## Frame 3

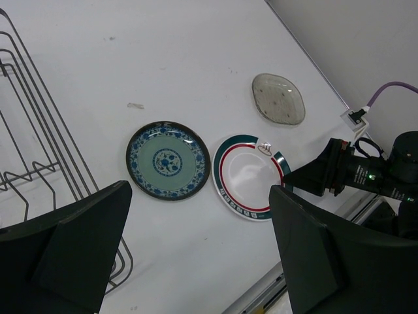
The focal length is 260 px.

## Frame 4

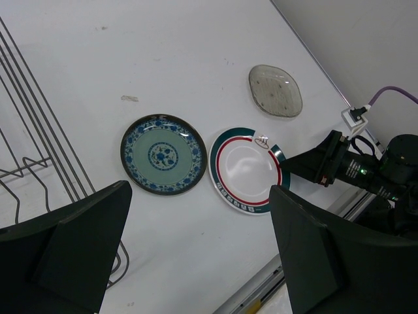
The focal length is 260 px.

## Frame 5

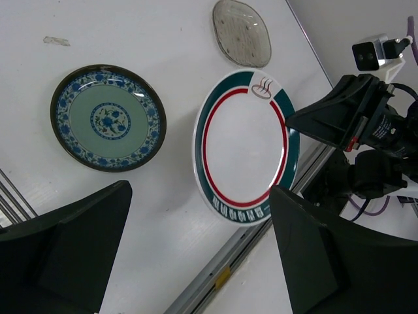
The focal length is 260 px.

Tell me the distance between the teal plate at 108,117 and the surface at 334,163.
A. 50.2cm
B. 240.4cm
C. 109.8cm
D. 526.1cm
A
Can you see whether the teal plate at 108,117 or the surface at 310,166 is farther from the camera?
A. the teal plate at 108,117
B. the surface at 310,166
B
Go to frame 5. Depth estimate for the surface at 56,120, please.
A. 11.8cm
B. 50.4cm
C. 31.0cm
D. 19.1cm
C
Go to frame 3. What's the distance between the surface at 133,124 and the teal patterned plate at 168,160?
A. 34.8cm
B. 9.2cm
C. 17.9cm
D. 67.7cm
B
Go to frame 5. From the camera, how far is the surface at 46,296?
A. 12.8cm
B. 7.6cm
B
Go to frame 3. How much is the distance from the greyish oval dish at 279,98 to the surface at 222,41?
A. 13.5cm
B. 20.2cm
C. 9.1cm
B
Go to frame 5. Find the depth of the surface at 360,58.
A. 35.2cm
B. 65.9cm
A
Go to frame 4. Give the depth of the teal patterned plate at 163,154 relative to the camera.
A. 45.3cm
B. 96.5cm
A
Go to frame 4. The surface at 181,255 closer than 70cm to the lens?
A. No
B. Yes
B
